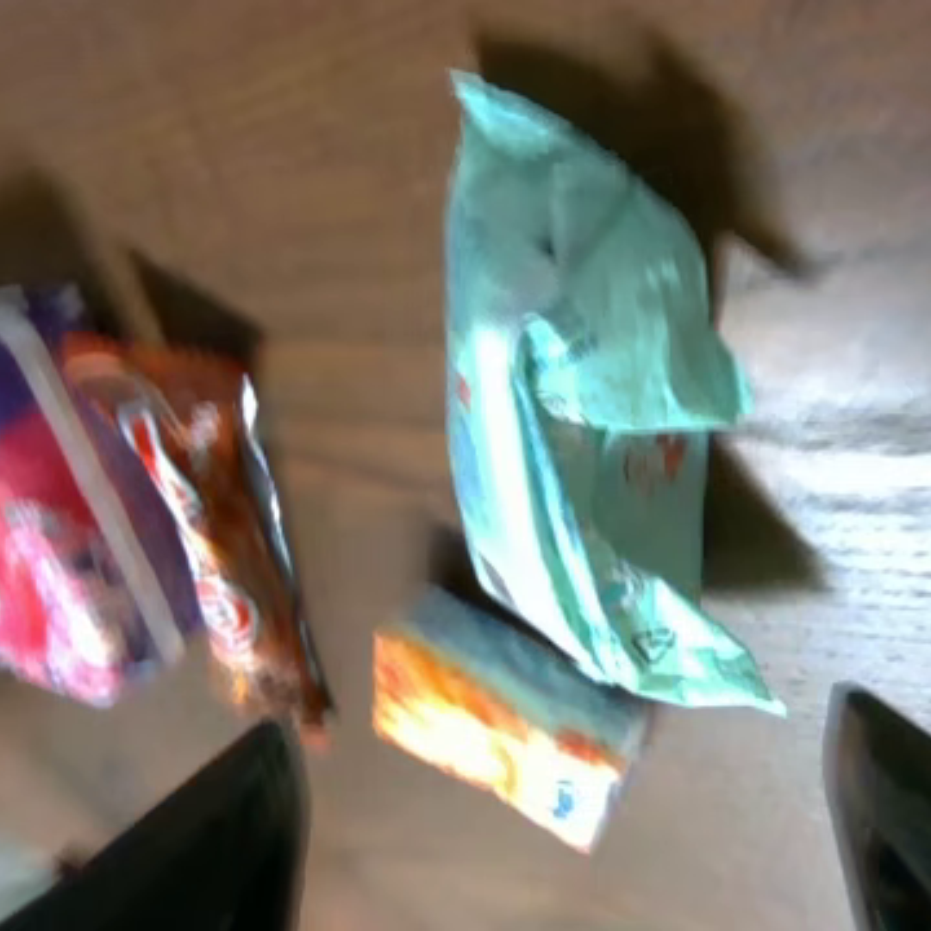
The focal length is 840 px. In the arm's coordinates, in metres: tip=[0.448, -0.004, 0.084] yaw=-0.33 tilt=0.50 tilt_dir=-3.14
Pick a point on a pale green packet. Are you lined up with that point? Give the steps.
Pale green packet: pixel (596, 378)
Going straight down, the gripper lands at: (760, 411)
Offset right in the image ≈ -0.019 m
Offset up in the image ≈ 0.020 m
Image right, in the arm's axes = (cos(yaw), sin(yaw)) = (cos(-0.33), sin(-0.33)) = (0.946, -0.324)
Image up, in the arm's axes = (-sin(yaw), cos(yaw)) = (0.324, 0.946)
Move = offset right × image right + offset up × image up = -0.019 × (0.946, -0.324) + 0.020 × (0.324, 0.946) = (-0.011, 0.025) m
Goal = tip + move = (0.448, -0.004) + (-0.011, 0.025) = (0.437, 0.021) m
Length of the move = √((-0.011)² + 0.025²) = 0.027 m
Lined up (within 0.02 m)? 0.027 ≥ 0.02, so no
